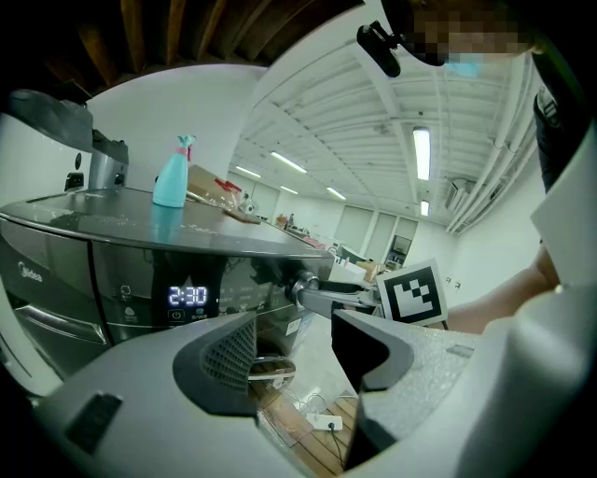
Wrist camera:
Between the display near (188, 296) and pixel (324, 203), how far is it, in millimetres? Best guess: 5543 millimetres.
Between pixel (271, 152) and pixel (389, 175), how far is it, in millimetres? Best guess: 2989 millimetres.
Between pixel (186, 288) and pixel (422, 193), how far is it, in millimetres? Best guess: 4525 millimetres.
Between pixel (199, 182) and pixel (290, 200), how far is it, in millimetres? Best guess: 4985 millimetres.
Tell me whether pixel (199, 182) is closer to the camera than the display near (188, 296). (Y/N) N
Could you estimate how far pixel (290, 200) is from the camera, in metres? It's roughly 5.939 metres from the lens.
